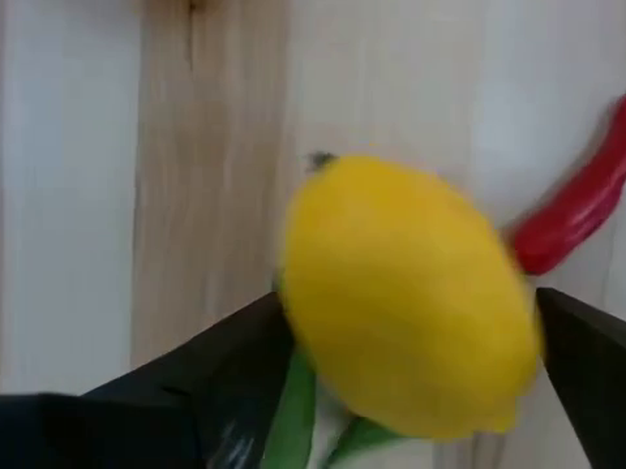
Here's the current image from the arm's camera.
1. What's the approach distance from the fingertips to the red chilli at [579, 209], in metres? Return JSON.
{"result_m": 0.008}
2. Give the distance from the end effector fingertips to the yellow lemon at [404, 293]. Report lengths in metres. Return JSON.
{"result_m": 0.038}
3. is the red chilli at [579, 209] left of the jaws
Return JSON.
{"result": false}
